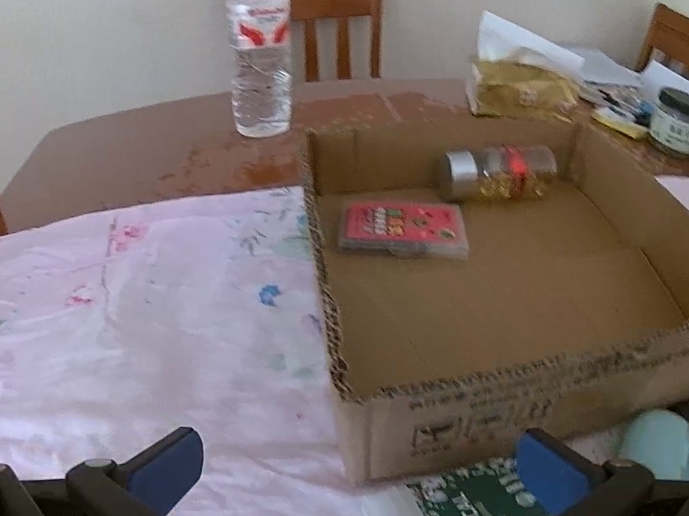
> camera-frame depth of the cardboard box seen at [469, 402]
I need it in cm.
around 18.2 cm
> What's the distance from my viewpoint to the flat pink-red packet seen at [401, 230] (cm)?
around 32.5 cm
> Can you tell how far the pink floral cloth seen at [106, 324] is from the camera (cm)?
around 29.1 cm
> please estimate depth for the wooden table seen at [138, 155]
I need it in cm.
around 47.2 cm
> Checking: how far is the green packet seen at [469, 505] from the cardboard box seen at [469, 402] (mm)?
around 40 mm
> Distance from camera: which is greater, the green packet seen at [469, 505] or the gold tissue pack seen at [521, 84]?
the gold tissue pack
